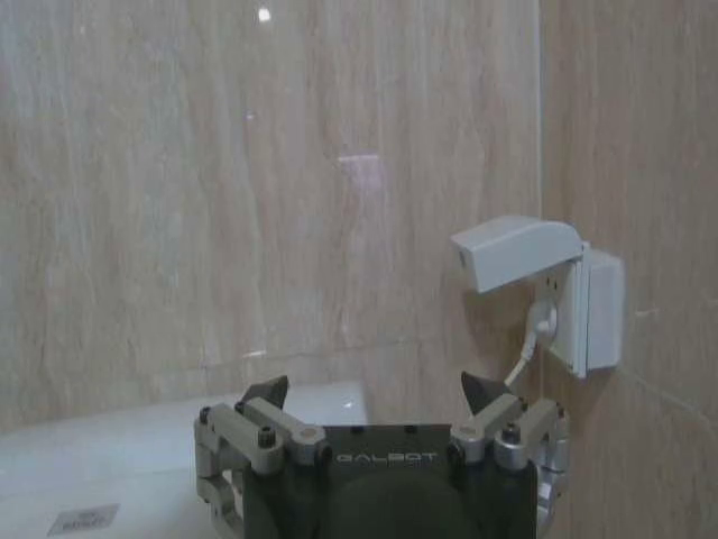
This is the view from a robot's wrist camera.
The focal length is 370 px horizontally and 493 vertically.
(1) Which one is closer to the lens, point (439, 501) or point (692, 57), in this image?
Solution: Point (439, 501)
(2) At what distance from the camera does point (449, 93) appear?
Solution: About 42.8 centimeters
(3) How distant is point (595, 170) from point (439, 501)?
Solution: About 35.0 centimeters
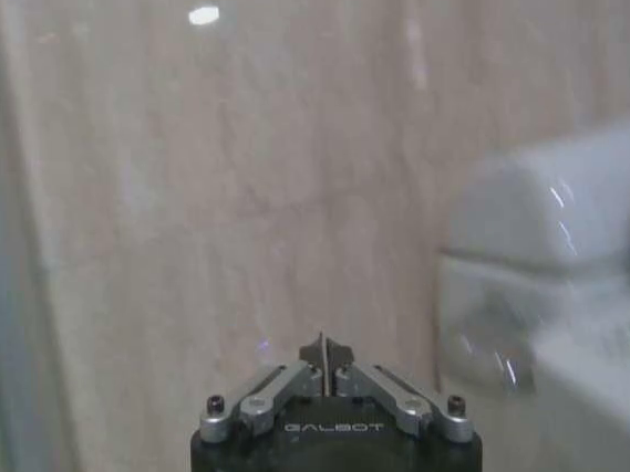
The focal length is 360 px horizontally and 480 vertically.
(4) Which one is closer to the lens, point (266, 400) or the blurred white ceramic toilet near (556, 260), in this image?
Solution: Point (266, 400)
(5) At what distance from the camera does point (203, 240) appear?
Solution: About 38.0 centimeters
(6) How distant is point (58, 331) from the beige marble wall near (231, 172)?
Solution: About 20.5 centimeters
